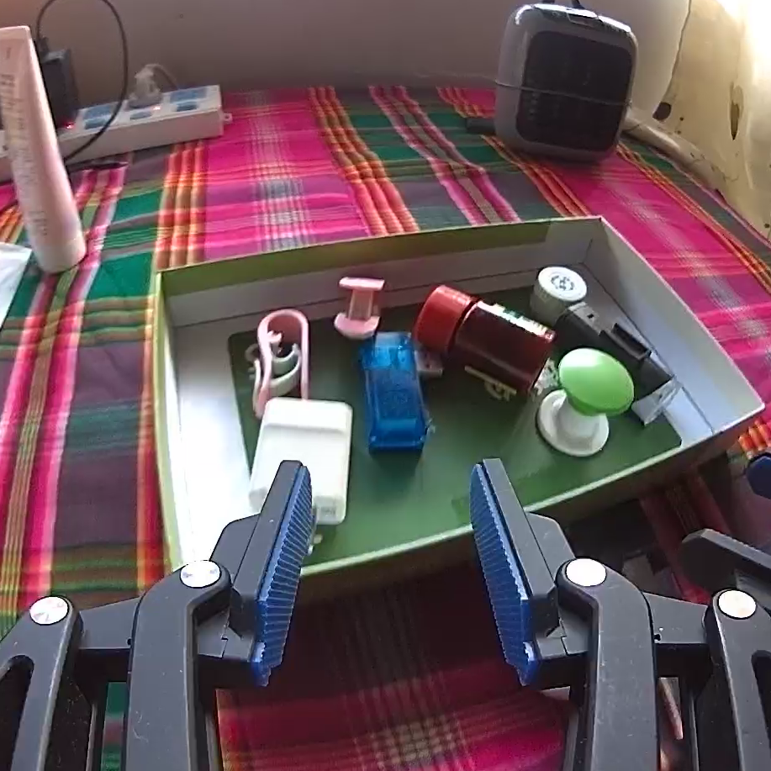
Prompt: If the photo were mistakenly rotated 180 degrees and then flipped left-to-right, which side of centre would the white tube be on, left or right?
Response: left

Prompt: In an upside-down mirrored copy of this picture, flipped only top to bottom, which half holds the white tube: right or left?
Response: left

